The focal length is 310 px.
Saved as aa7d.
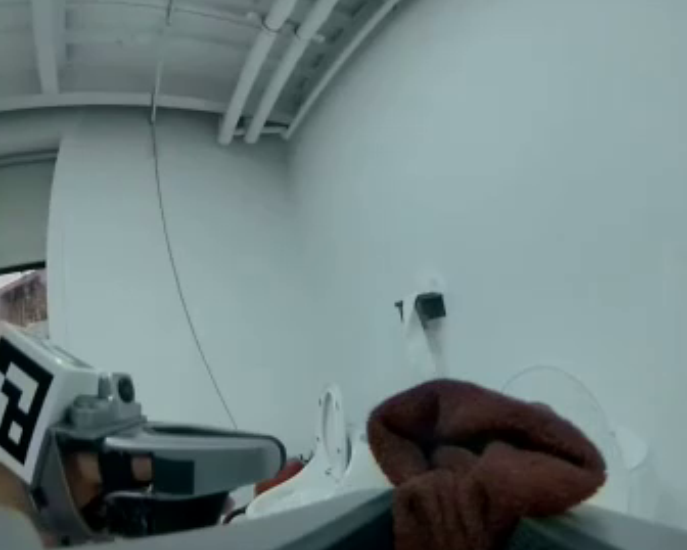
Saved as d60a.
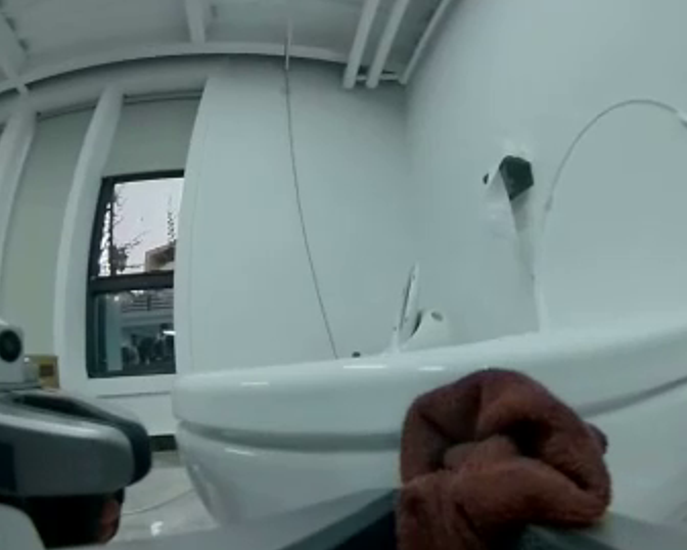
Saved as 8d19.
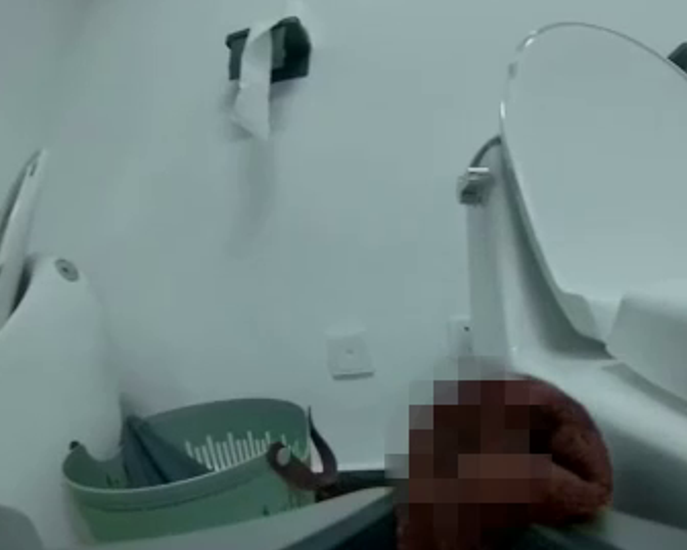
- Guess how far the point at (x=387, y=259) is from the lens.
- about 0.634 meters
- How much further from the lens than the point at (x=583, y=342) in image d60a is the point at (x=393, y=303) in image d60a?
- about 1.917 meters
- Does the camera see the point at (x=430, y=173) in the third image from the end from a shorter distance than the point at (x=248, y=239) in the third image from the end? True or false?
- true
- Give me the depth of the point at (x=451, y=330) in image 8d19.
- about 0.582 meters
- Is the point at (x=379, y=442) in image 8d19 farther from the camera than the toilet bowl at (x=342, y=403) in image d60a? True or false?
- true
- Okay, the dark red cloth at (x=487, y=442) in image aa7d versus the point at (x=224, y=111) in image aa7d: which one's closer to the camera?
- the dark red cloth at (x=487, y=442) in image aa7d
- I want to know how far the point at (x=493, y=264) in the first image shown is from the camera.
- about 0.948 meters
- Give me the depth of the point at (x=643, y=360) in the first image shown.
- about 0.523 meters
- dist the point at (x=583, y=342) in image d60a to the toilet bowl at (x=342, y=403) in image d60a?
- about 0.106 meters
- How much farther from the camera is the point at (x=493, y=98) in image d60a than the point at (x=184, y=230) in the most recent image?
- 0.463 meters
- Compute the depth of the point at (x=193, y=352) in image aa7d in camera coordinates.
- about 1.786 meters
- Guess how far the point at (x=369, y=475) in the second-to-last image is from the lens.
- about 0.111 meters
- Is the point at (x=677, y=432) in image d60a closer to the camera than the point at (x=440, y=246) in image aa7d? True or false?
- true
